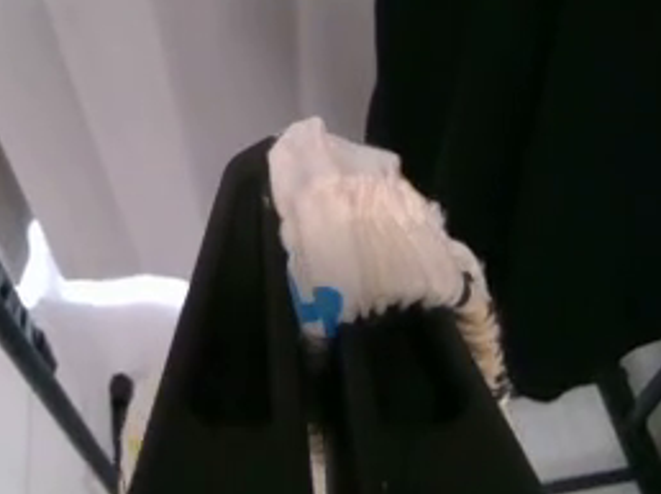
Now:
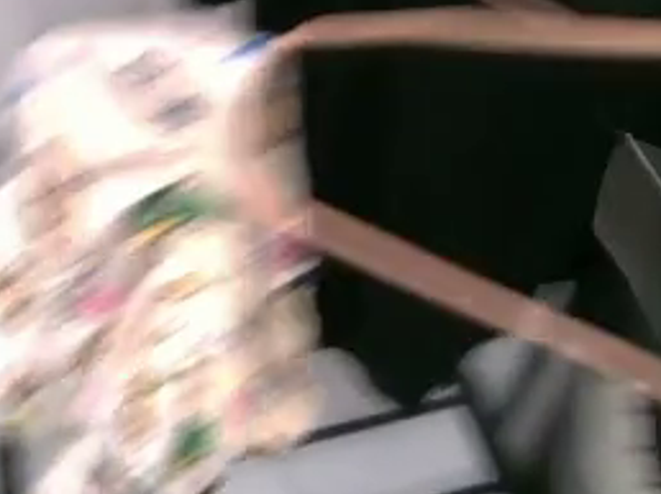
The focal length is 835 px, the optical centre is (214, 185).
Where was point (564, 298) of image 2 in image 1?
out of view
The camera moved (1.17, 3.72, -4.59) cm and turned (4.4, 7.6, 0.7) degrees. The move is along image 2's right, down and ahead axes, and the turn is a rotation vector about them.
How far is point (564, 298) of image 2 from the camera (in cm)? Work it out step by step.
In image 1: out of view, so can't triangulate
Depth ≈ 62.8 cm
